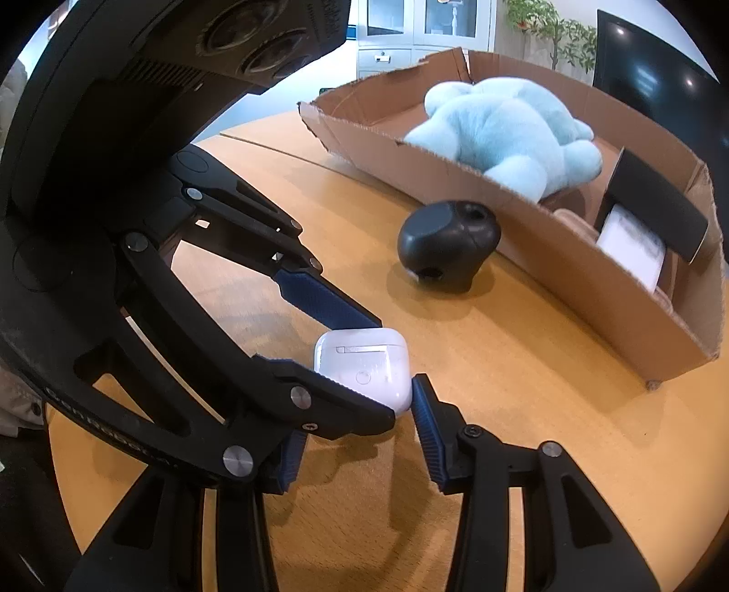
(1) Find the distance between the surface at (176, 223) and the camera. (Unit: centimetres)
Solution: 7.0 centimetres
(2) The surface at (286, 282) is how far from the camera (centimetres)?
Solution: 11.7 centimetres
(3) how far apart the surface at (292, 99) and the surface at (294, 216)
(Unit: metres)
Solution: 1.552 metres
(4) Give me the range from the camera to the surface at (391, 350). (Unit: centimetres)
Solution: 11.0 centimetres
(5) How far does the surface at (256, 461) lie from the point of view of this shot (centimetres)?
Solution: 5.1 centimetres
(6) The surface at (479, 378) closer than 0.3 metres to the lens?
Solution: yes
